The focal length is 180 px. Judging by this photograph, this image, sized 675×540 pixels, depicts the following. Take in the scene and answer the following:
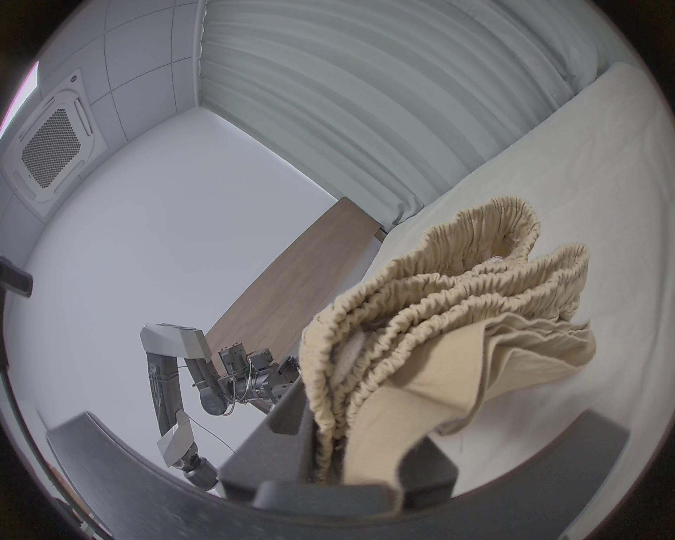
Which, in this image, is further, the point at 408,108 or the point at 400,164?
the point at 400,164

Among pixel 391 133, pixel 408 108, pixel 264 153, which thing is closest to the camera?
pixel 408 108

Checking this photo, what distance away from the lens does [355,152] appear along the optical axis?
1092 mm

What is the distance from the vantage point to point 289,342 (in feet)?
3.062

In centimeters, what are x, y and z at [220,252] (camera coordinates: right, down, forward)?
(-72.1, -10.9, 101.4)

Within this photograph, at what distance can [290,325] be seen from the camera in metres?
0.971

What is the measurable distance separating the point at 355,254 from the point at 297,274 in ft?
1.433

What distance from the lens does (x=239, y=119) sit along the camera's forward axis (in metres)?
1.231

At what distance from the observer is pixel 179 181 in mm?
1019

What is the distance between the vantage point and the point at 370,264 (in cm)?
129.4

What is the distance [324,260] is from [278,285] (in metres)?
0.338

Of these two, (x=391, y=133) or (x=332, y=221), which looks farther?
(x=332, y=221)

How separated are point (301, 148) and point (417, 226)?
1034mm

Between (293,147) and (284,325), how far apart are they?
130.2 centimetres

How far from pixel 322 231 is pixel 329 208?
281mm

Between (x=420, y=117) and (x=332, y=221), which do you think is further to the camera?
(x=332, y=221)

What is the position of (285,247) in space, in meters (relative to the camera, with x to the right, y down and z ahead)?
(-0.341, -0.151, 1.181)

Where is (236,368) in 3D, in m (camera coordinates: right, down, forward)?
(-0.205, 0.199, 0.314)

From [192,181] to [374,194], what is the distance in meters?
1.366

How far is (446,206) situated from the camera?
78.9 centimetres

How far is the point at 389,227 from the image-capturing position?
4.426ft

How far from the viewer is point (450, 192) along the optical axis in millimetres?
870

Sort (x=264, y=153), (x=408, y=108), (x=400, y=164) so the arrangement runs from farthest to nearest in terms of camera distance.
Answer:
(x=264, y=153) > (x=400, y=164) > (x=408, y=108)
